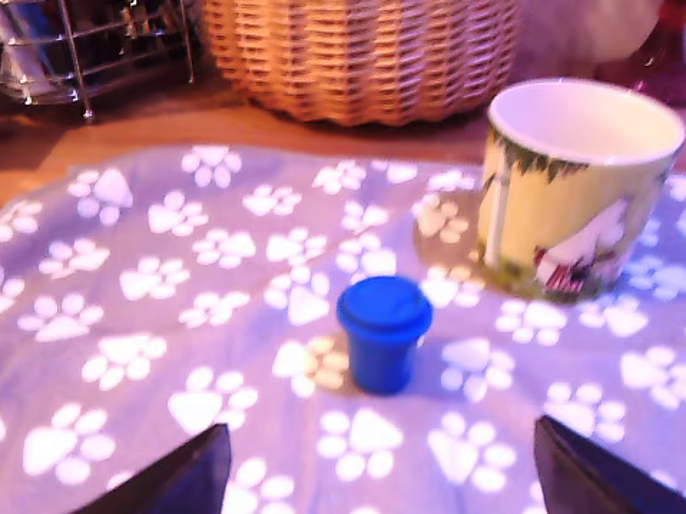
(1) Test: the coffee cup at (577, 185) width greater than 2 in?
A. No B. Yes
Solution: B
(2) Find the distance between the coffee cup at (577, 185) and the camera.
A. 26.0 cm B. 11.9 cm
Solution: A
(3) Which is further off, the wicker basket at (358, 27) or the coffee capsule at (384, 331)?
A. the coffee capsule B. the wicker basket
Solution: B
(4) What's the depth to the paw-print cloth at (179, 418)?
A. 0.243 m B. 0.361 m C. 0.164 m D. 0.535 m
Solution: A
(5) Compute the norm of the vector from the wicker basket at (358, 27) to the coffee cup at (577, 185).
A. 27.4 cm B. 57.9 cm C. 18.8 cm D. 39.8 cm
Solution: C
